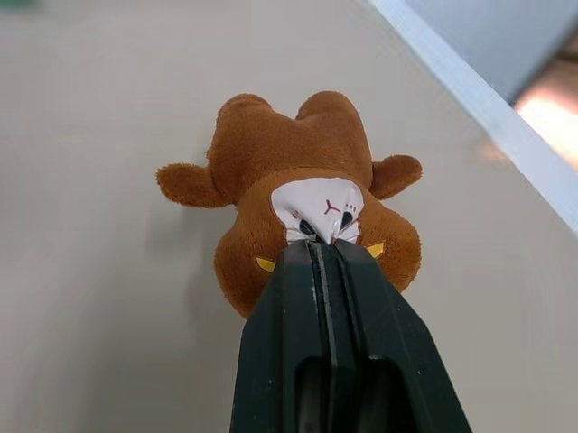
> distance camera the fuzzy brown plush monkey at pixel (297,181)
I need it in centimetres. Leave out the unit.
11.2
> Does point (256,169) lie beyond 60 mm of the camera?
yes
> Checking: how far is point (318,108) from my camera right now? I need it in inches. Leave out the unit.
6.3
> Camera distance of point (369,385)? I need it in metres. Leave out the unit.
0.060
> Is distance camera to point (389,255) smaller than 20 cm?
yes
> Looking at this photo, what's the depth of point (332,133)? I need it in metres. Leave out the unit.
0.143
